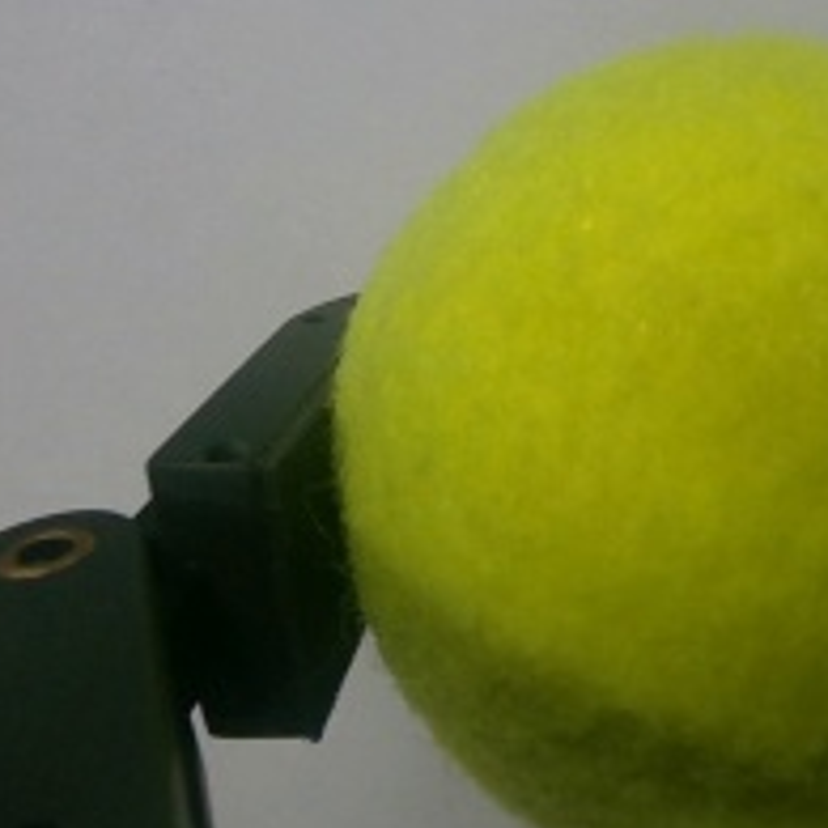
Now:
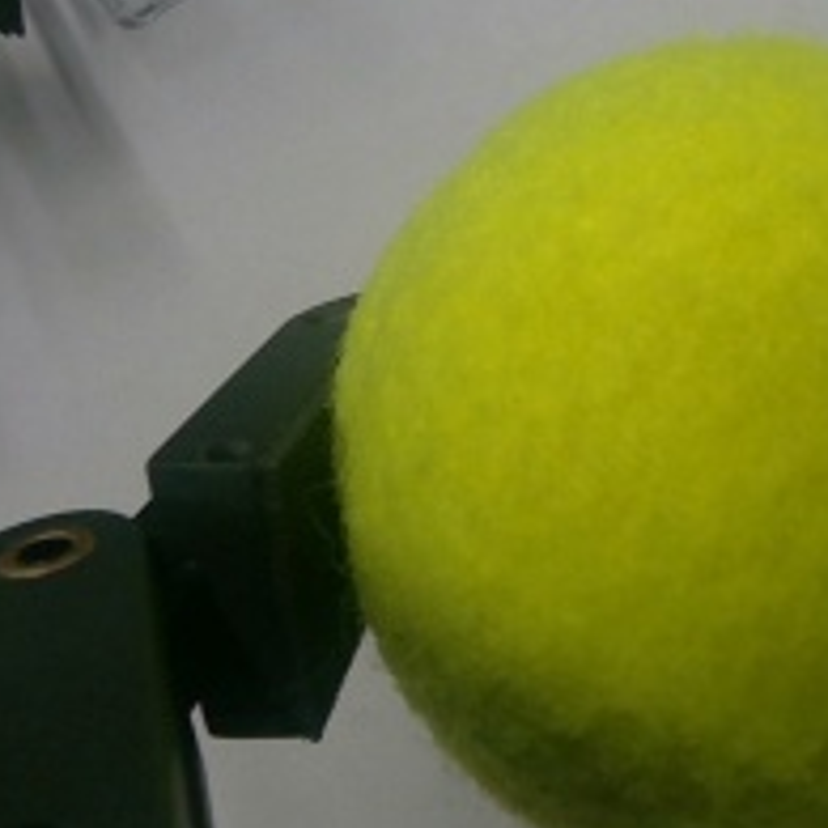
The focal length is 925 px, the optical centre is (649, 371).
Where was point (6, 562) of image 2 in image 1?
on the gripper
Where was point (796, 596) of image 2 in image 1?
moved
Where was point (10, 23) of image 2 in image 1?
out of view
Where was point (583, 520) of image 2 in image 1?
moved
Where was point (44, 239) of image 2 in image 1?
out of view
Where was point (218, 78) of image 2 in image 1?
out of view
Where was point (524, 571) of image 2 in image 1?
moved
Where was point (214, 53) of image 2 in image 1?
out of view
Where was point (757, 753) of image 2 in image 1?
moved
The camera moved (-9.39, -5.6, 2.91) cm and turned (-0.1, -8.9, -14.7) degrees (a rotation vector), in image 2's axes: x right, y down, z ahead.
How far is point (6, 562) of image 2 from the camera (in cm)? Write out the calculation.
In image 1: it moves with the camera, so can't triangulate
Depth by eye ≈ 6.9 cm
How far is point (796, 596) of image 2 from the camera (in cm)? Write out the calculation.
In image 1: it moved, so can't triangulate
Depth by eye ≈ 5.8 cm
